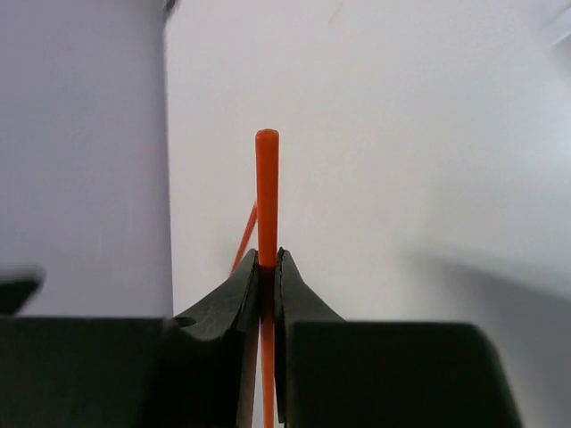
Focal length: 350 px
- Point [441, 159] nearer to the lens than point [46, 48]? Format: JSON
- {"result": true}
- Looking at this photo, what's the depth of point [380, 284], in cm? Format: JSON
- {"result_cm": 24.5}
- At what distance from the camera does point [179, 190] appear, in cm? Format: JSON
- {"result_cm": 63.4}
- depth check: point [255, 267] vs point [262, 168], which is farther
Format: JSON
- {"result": "point [255, 267]"}
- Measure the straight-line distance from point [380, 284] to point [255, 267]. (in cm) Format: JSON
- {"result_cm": 14.9}
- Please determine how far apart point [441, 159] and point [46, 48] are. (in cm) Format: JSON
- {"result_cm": 71.1}
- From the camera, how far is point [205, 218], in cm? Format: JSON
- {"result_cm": 53.0}
